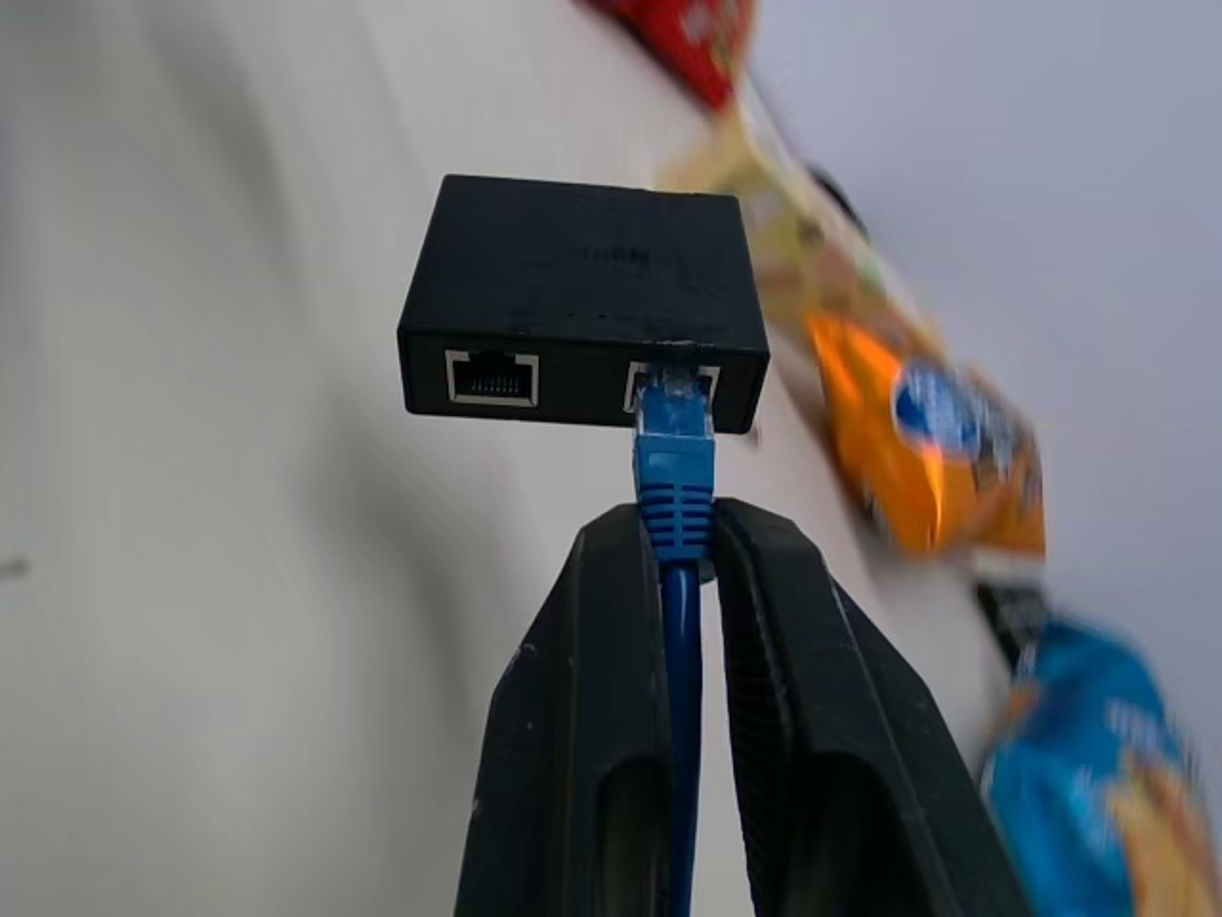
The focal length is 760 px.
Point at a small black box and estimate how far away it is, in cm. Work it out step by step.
Position in the image: (554, 291)
Edges: (410, 292), (760, 316)
Size in the image = sqrt((760 - 410)^2 + (316 - 292)^2) = 351 px
Physical size: about 5.3 cm
Distance from the camera = focal length * physical size / size in the image = 760 * 5.3 / 351 = 11.5 cm
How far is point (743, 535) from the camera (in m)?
0.084
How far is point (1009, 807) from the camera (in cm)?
28.9
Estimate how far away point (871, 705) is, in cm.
6.3
